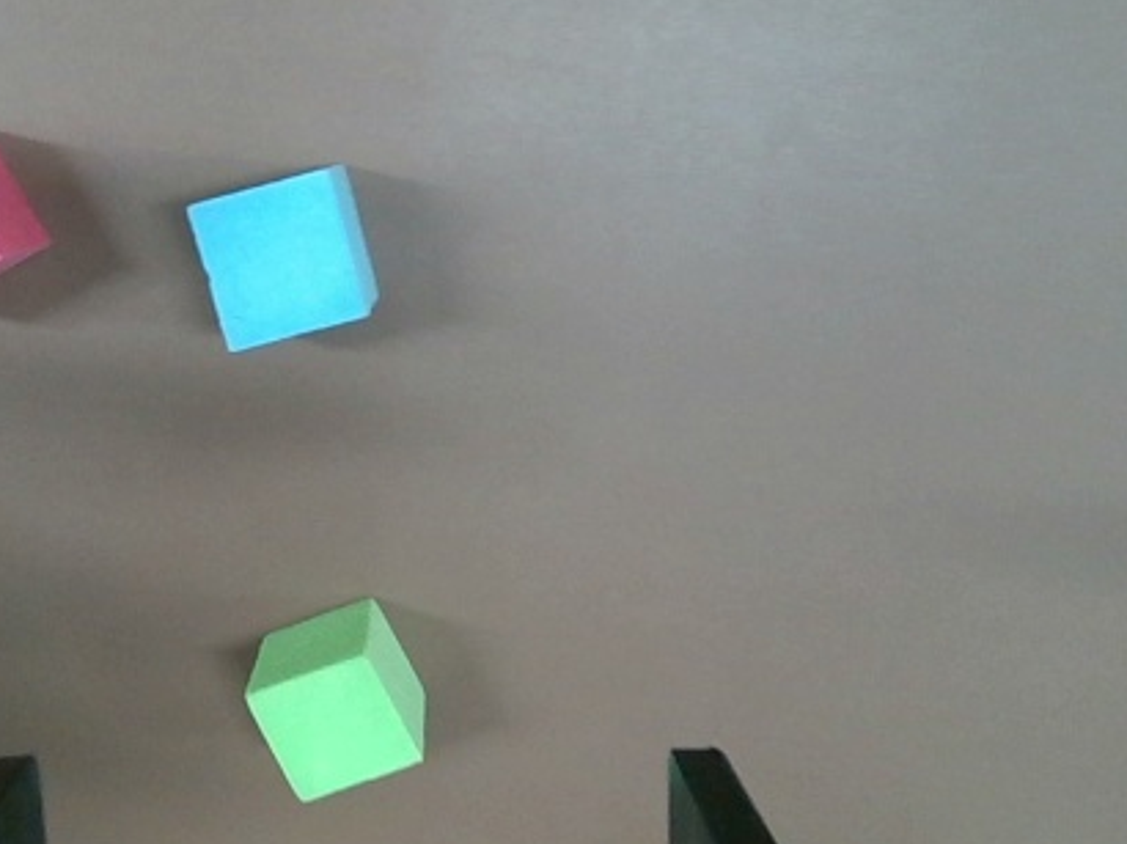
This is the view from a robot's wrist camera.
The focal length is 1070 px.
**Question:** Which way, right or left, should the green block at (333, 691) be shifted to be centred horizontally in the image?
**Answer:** right

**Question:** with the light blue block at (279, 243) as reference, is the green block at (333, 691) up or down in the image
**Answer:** down

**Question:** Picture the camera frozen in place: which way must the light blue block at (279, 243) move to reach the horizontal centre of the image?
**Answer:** right

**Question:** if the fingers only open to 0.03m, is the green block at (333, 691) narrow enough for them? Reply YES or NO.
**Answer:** NO

